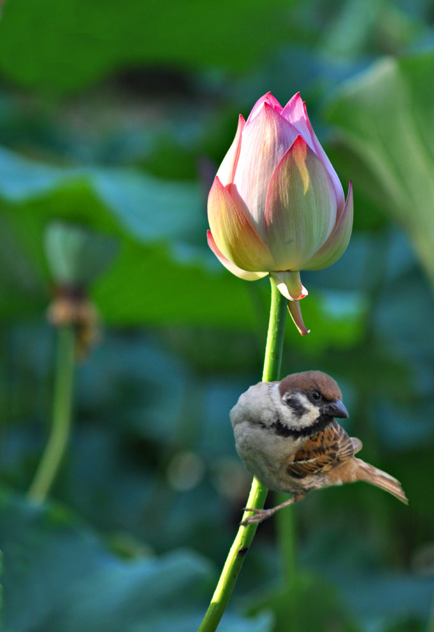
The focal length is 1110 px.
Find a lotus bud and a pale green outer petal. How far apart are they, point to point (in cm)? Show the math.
Lotus bud: pixel (278, 201), depth ≈ 52.5 cm
Pale green outer petal: pixel (298, 208), depth ≈ 52.5 cm
Offset across the image ≈ 1.0 cm
Depth offset = 52.5 - 52.5 = 0.0 cm
Total distance = √(offset across the image² + depth offset²) = √(1.0² + 0.0²) = 1.0 cm
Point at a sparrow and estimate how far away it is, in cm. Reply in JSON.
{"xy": [299, 439], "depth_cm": 54.1}
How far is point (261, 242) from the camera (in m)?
0.53
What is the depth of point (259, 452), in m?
0.53
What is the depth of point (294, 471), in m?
0.54
